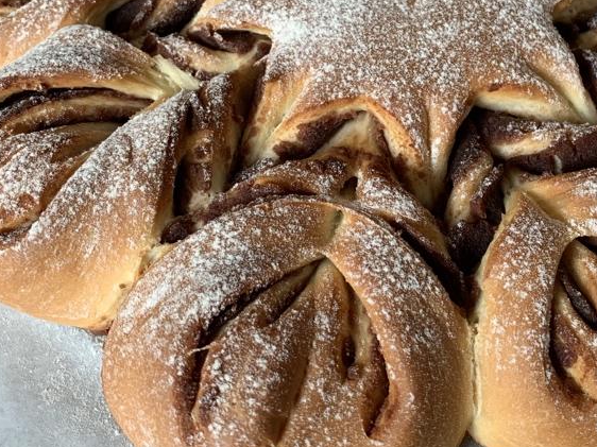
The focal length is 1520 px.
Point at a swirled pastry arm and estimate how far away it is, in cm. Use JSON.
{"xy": [292, 368], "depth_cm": 41.5}
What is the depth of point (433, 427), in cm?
42.1
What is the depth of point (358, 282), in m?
0.43
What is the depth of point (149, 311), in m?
0.43
